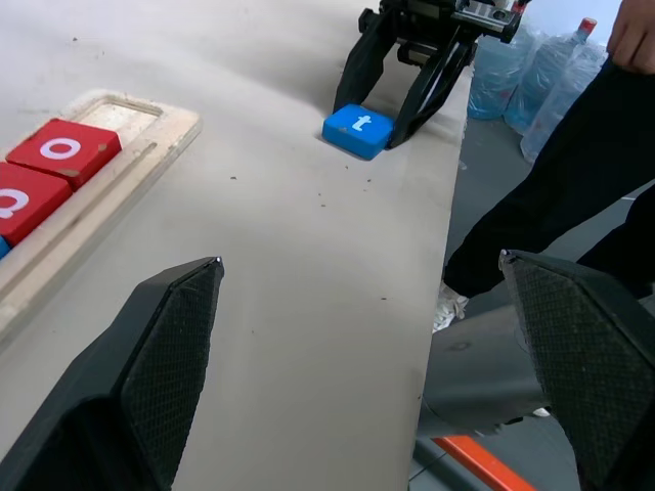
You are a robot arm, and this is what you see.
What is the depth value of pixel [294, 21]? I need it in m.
Roughly 0.31 metres
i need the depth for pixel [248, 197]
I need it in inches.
Roughly 7 inches
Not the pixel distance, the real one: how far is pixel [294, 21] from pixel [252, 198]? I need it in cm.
Roughly 21 centimetres
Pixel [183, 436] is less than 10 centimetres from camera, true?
Yes
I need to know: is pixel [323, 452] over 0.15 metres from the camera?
No
